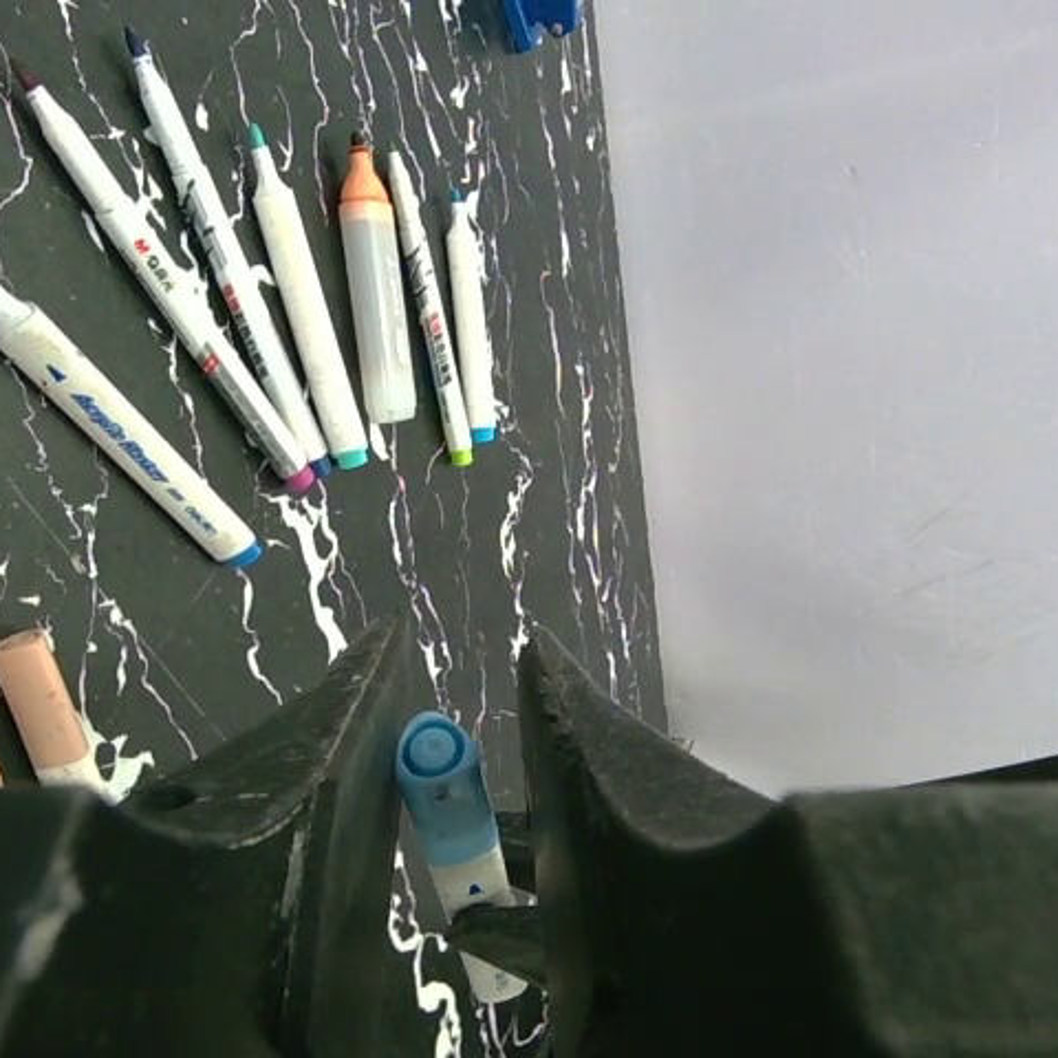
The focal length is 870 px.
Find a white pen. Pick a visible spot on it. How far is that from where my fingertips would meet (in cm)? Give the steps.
Where the fingertips would meet: at (460, 645), depth ≈ 14.9 cm
White pen: at (122, 221), depth ≈ 21.5 cm
Ahead = object depth − fingertip depth = 21.5 − 14.9 = 6.6 cm
Right of the fingertips ≈ -8.6 cm
Down from the fingertips ≈ -9.7 cm
Distance = √(ahead² + right² + down²) = √(6.6² + (-8.6)² + (-9.7)²) = 14.5 cm
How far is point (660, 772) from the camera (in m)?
0.083
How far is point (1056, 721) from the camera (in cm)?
60.3
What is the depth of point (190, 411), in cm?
24.5
